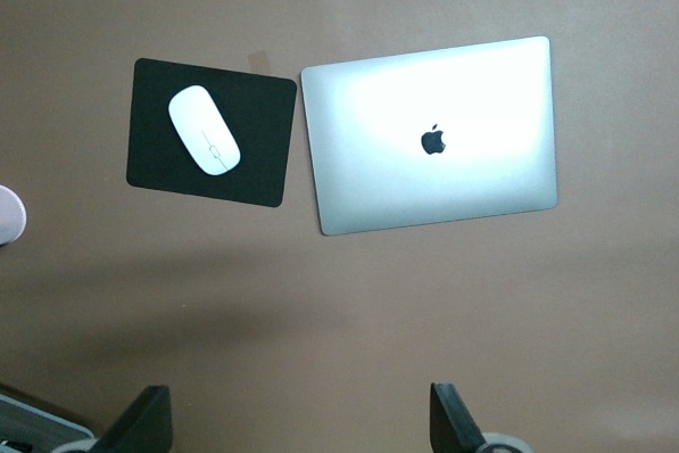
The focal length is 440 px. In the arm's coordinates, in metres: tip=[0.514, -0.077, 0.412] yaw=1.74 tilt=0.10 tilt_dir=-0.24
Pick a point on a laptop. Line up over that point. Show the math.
Laptop: at (429, 137)
Where the gripper would land: (334, 218)
Offset right in the picture ~ 0.120 m
Offset up in the picture ~ 0.100 m
Picture right, in the arm's axes = (cos(yaw), sin(yaw)) = (cos(1.74), sin(1.74)) = (-0.168, 0.986)
Picture up, in the arm's axes = (-sin(yaw), cos(yaw)) = (-0.986, -0.168)
Move = offset right * picture right + offset up * picture up = 0.120 * (-0.168, 0.986) + 0.100 * (-0.986, -0.168) = (-0.119, 0.102) m
Goal = tip + move = (0.514, -0.077) + (-0.119, 0.102) = (0.395, 0.025) m
Length of the move = sqrt((-0.119)**2 + 0.102**2) = 0.157 m
Lined up already (within 0.02 m)? 0.157 >= 0.02, so no
